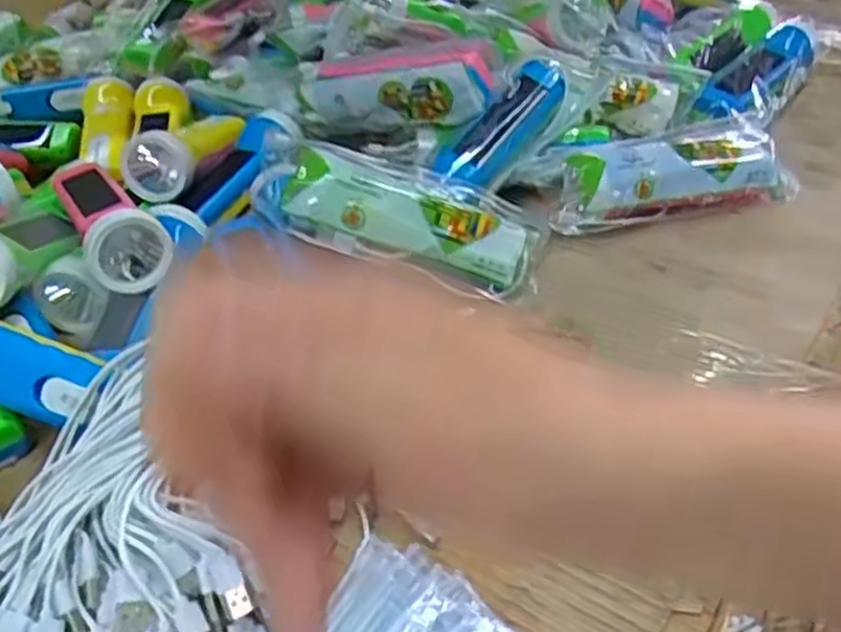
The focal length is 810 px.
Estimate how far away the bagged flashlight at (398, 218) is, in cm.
57.5
